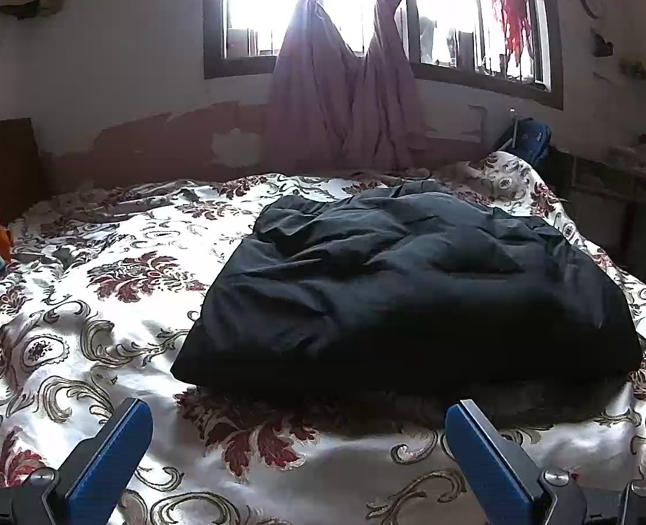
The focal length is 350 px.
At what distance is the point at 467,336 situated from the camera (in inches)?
10.96

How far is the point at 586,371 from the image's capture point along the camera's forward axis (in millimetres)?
282

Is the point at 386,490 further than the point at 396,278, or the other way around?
the point at 396,278

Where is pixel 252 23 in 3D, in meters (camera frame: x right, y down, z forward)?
(-0.275, -1.029, 1.233)

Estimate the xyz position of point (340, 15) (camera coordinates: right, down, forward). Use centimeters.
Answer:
(9.4, -106.8, 124.4)

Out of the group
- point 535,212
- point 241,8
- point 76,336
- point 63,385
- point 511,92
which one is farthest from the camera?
point 511,92

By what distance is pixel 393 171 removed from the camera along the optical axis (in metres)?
1.36

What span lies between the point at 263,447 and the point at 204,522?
0.08 m

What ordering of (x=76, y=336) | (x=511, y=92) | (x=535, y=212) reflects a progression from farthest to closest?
(x=511, y=92)
(x=535, y=212)
(x=76, y=336)

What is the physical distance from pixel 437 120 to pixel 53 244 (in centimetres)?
152.8

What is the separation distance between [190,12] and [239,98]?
0.47 meters

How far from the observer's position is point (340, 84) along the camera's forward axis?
4.163 ft

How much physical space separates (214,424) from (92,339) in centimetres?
17.7

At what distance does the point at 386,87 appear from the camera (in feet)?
4.20

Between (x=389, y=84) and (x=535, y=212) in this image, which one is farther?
(x=389, y=84)

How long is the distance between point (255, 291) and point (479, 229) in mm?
242

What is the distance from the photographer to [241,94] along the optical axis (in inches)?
50.50

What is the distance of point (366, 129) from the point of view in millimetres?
1331

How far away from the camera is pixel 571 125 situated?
1.43m

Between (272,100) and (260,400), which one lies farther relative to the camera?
(272,100)

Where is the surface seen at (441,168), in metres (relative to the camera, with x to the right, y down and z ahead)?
(0.503, -0.405, 1.408)

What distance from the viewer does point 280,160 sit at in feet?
4.52

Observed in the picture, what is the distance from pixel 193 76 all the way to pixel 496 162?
1.25 m
